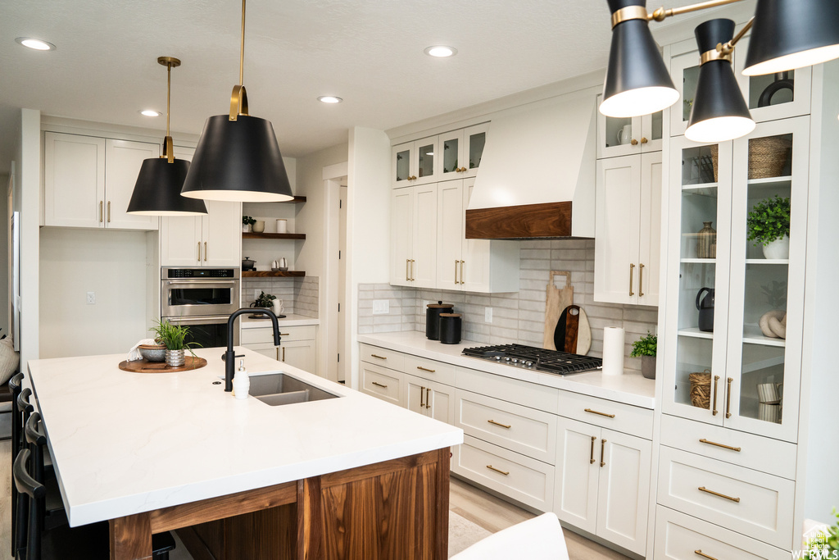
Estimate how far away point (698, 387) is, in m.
2.54
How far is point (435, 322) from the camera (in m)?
4.50
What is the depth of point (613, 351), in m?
3.17
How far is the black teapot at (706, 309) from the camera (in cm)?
252.9
